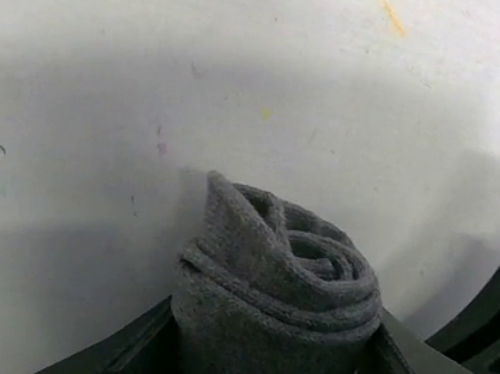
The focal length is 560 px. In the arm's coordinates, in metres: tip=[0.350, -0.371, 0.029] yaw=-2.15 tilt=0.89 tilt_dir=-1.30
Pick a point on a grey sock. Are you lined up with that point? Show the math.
Grey sock: pixel (276, 302)
Going straight down, the gripper lands at: (234, 289)
Gap right in the image: about -0.021 m, after correcting for the viewing angle (in raw pixels, the point is right of the landing spot)
Gap up in the image: about 0.016 m, after correcting for the viewing angle (in raw pixels, the point is below the landing spot)
Image right, in the arm's axes = (cos(yaw), sin(yaw)) = (cos(-2.15), sin(-2.15)) = (-0.547, -0.837)
Image up, in the arm's axes = (-sin(yaw), cos(yaw)) = (0.837, -0.547)
Move = gap right * image right + gap up * image up = -0.021 * (-0.547, -0.837) + 0.016 * (0.837, -0.547) = (0.025, 0.009) m
New position = tip + move = (0.350, -0.371) + (0.025, 0.009) = (0.375, -0.362) m
Distance to move = sqrt(0.025^2 + 0.009^2) = 0.027 m
Lined up (within 0.02 m)? 0.027 >= 0.02, so no
